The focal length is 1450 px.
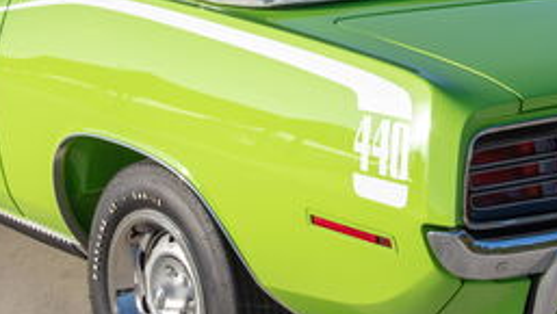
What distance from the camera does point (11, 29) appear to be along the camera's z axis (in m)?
3.85

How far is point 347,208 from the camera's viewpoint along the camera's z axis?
2.94 m

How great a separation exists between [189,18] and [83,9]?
0.40 metres

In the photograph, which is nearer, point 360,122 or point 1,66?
point 360,122

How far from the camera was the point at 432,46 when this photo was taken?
3.15m

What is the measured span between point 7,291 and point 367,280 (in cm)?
185

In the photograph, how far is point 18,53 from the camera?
381 cm

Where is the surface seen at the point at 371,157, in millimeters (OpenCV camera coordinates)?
(186, 0, 2901)

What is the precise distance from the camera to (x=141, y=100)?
3403 millimetres

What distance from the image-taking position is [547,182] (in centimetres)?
299

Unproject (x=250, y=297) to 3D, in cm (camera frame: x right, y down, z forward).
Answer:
(-6, 31, 328)

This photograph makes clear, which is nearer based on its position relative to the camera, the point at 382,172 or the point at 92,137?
the point at 382,172

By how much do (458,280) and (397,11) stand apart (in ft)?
2.80

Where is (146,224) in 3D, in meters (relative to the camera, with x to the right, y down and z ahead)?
(-0.32, 0.16, 3.55)

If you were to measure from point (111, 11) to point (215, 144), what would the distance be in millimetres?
577

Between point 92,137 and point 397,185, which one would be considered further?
point 92,137

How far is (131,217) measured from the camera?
3.54m

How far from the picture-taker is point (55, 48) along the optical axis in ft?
12.1

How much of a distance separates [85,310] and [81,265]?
1.45 feet

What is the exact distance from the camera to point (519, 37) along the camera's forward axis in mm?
3269

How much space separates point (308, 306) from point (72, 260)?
1835 mm
